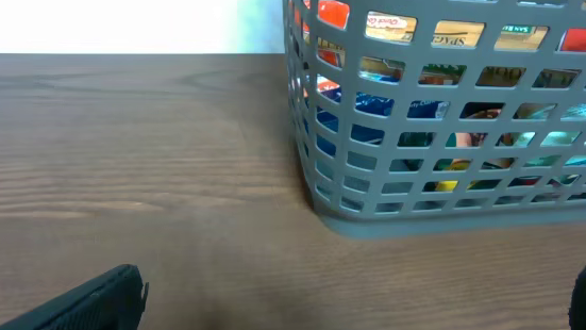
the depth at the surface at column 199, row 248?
11.2 in.
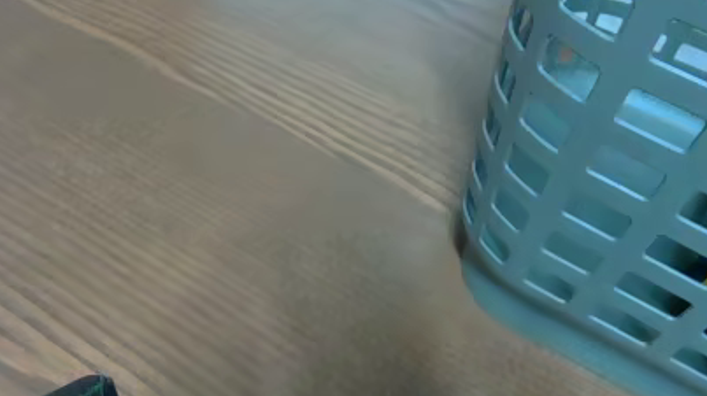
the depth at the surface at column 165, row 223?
11.4 in.
